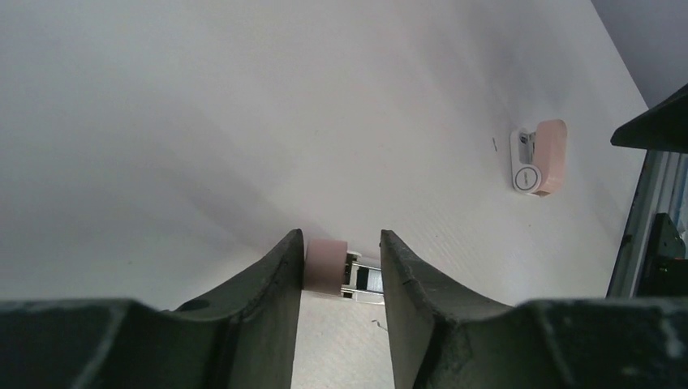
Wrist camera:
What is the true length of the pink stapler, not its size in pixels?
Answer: 2.5 inches
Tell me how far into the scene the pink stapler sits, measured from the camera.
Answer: 11.9 inches
